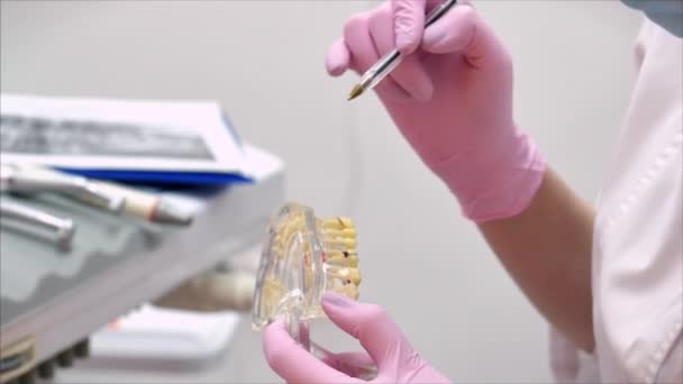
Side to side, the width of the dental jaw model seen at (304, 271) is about 60mm.
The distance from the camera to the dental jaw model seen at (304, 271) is 691mm.
